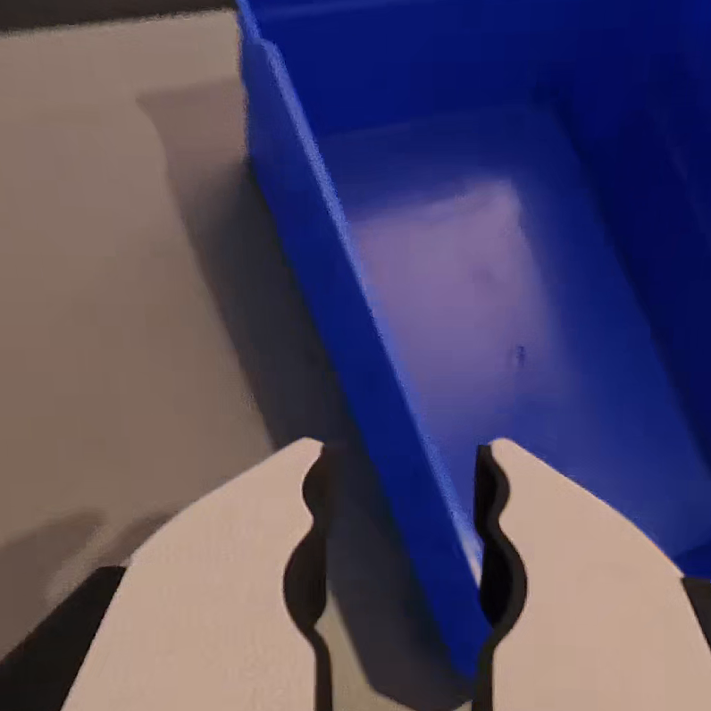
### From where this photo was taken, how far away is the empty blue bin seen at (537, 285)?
It's roughly 0.388 m from the lens.

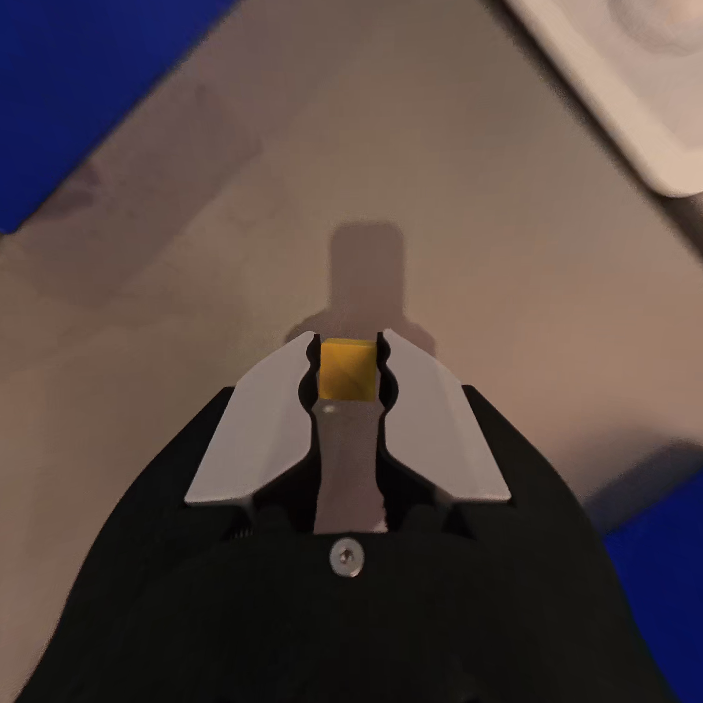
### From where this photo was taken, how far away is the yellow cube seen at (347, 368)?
It's roughly 0.127 m from the lens.

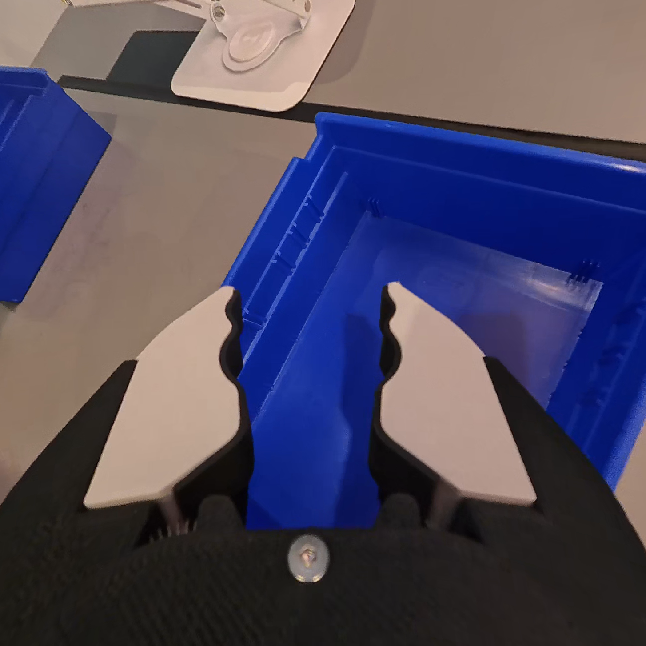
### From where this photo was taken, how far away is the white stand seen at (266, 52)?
It's roughly 0.408 m from the lens.

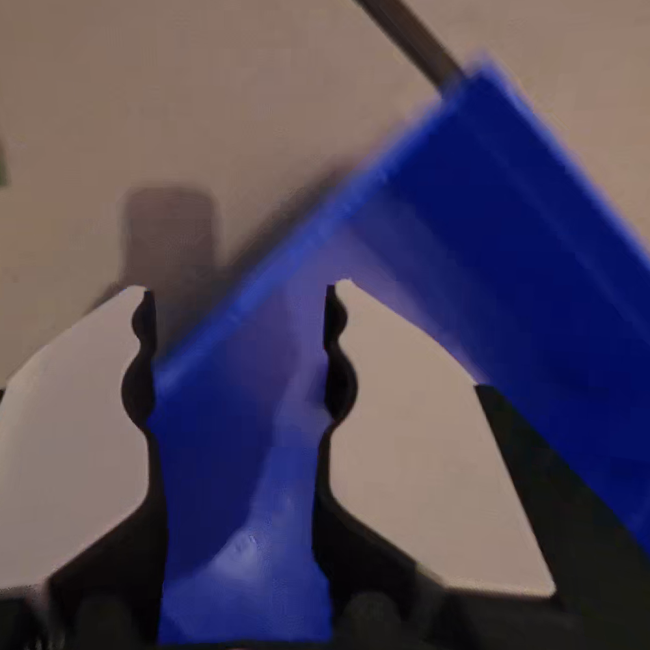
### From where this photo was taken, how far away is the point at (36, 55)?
It's roughly 0.258 m from the lens.

